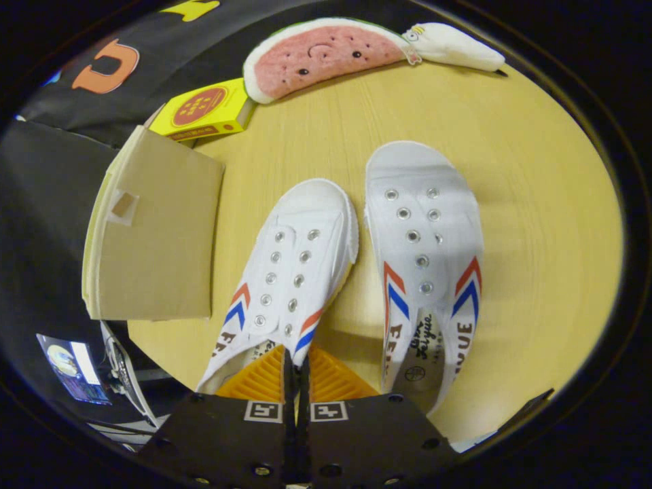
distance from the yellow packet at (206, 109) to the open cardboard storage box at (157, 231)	30.5 cm.
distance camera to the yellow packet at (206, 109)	29.3 cm.
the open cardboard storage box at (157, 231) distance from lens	19.5 cm.
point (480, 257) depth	11.2 cm.
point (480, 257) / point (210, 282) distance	29.2 cm.
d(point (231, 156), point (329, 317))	31.7 cm.
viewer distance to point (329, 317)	18.6 cm.
